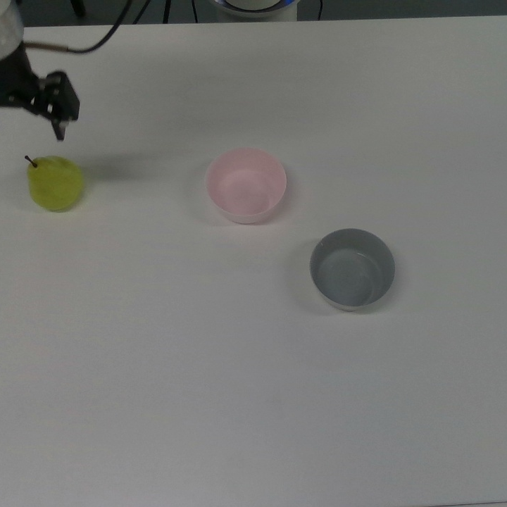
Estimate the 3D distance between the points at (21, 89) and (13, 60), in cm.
5.6
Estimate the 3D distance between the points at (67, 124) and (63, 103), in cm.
5.8
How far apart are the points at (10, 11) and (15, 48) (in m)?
0.048
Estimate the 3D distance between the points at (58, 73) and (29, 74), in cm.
3.1
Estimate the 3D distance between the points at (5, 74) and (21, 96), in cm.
5.4
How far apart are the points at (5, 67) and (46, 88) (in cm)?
6.6
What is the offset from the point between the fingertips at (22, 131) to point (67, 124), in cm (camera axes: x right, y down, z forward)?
5.9, -0.7, -0.9
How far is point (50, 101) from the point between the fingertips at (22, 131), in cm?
6.9
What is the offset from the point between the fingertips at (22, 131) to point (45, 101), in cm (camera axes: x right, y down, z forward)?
5.0, -2.4, -5.1
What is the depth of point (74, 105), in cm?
73.3
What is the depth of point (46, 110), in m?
0.713
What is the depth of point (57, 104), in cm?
73.3
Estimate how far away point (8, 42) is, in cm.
60.2
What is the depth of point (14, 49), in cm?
62.5
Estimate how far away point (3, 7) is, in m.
0.572
